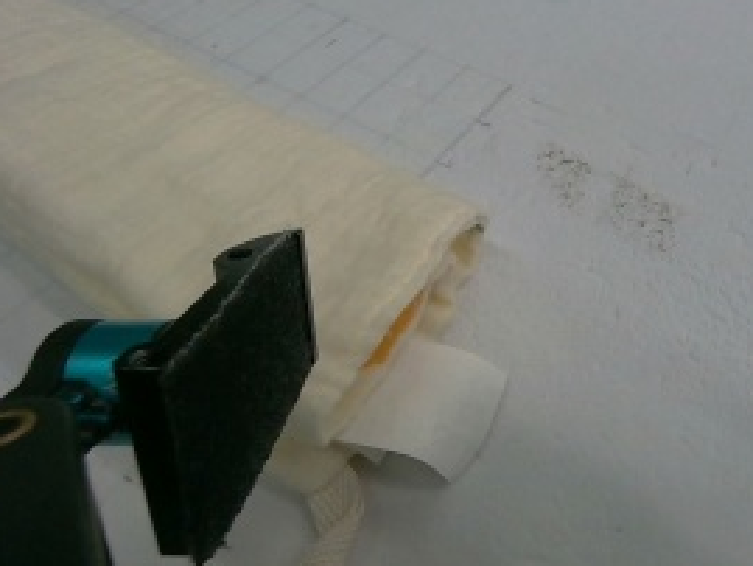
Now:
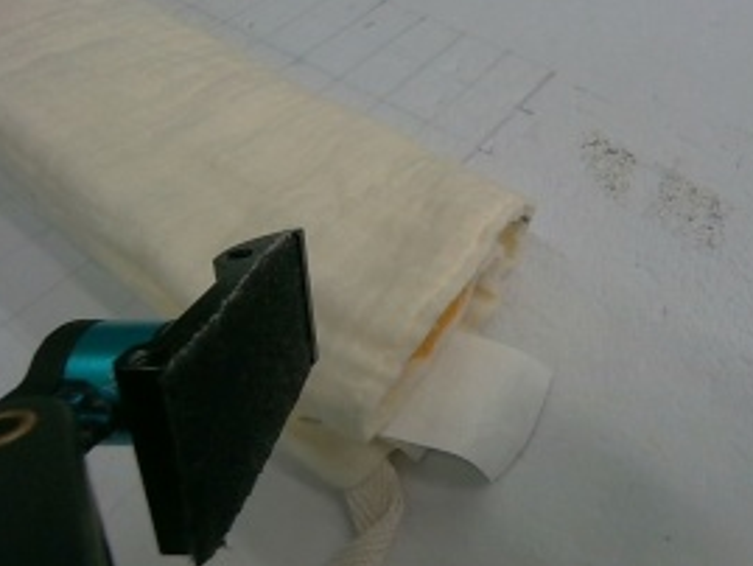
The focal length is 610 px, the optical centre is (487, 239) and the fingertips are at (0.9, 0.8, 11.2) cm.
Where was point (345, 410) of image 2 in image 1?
[301, 416]
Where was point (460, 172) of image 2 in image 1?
[416, 184]
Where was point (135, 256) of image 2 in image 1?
[98, 274]
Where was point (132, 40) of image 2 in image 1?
[97, 62]
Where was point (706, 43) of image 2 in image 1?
[658, 55]
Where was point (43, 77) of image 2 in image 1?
[8, 100]
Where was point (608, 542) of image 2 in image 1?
[562, 535]
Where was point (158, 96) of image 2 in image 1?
[122, 117]
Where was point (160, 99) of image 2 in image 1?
[123, 120]
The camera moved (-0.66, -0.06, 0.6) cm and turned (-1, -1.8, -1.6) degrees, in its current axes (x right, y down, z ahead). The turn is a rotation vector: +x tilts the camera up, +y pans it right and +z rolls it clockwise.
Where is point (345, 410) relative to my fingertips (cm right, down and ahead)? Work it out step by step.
In image 1: (301, 416)
Lens distortion: small
Corrected for the turn = (301, 416) rotated by (1, 1.8, 1.6) degrees = (318, 398)
Shift in x = 318 - 345 = -27 px
Pixels from centre = 318 - 487 = -169 px
Depth = (focal length * move right - pixels from centre * move ahead) / shift = (610 * (-0.66) - (-169) * 0.6) / (-27) = (-402.6 - (-101.4)) / (-27) = -301.2 / (-27) = 11.2 cm
Right of the camera = (x - centre x) * depth / focal length = (345 - 487) * 11.2 / 610 = -2.6 cm
Down from the camera = (y - centre y) * depth / focal length = (410 - 239) * 11.2 / 610 = 3.1 cm
Offset = (right, down, depth) - fingertips = (-2.6, 3.1, 11.2) - (0.9, 0.8, 11.2) = (-3.5, 2.3, 0.0) cm
Between the fingers? no
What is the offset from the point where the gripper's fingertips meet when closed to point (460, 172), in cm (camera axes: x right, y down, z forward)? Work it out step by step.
In image 1: (416, 184)
Lens distortion: small
Corrected for the turn = (416, 184) rotated by (1, 1.8, 1.6) degrees = (437, 172)
Shift in x = 437 - 460 = -23 px
Pixels from centre = 437 - 487 = -50 px
Depth = (focal length * move right - pixels from centre * move ahead) / shift = (610 * (-0.66) - (-50) * 0.6) / (-23) = (-402.6 - (-30)) / (-23) = -372.6 / (-23) = 16.2 cm
Right of the camera = (x - centre x) * depth / focal length = (460 - 487) * 16.2 / 610 = -0.7 cm
Down from the camera = (y - centre y) * depth / focal length = (172 - 239) * 16.2 / 610 = -1.8 cm
Offset = (right, down, depth) - fingertips = (-0.7, -1.8, 16.2) - (0.9, 0.8, 11.2) = (-1.6, -2.6, 5.0) cm
Between the fingers? no
